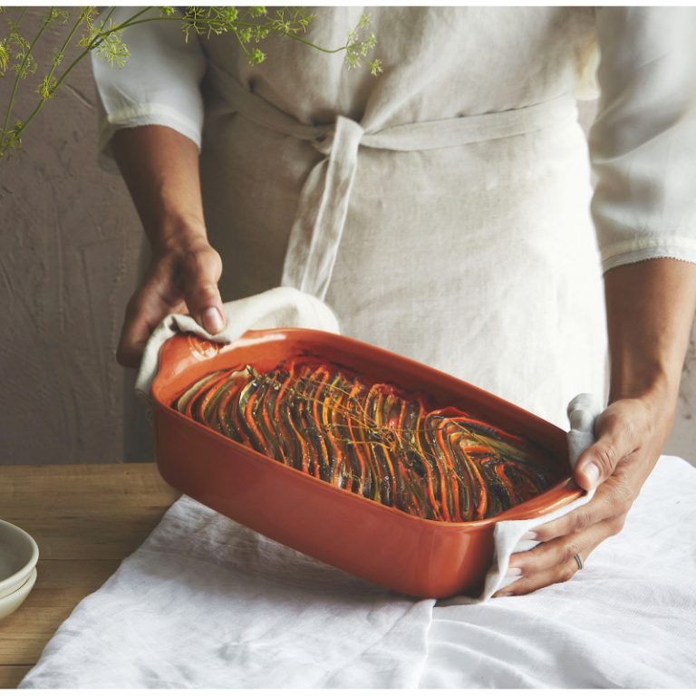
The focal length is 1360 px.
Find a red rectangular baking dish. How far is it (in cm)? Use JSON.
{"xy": [315, 498], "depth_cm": 93.3}
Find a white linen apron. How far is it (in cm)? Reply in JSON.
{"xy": [420, 204], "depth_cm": 132.6}
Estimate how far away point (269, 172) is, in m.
1.356
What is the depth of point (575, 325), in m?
1.386
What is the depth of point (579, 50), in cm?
132.7
